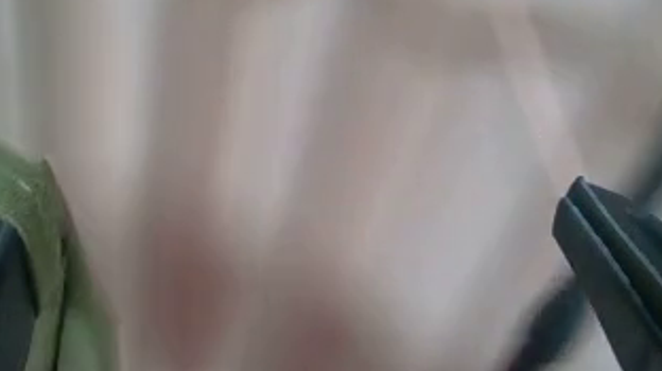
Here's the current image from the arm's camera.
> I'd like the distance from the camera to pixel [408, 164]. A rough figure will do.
Approximately 0.71m
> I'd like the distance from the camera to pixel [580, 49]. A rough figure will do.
Approximately 0.59m
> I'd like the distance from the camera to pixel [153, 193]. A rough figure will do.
Approximately 0.81m
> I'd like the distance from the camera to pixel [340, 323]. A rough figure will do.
Approximately 0.88m
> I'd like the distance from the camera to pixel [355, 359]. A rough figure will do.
Approximately 0.91m
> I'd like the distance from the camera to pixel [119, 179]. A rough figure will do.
Approximately 0.80m
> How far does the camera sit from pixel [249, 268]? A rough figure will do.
Approximately 0.86m
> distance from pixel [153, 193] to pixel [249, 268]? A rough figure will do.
Approximately 0.15m
